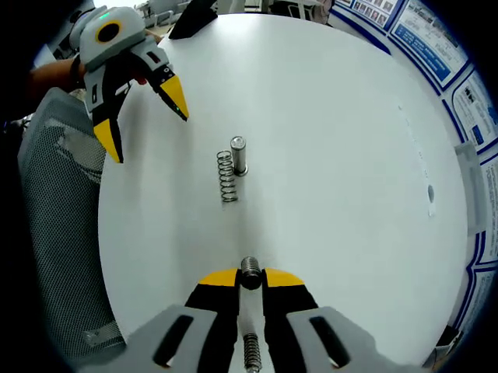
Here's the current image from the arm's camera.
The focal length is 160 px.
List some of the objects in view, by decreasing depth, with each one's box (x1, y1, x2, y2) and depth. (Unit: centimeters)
metal coil spring: [216, 150, 238, 202], 16.9 cm
silver metal pin: [230, 136, 248, 176], 11.8 cm

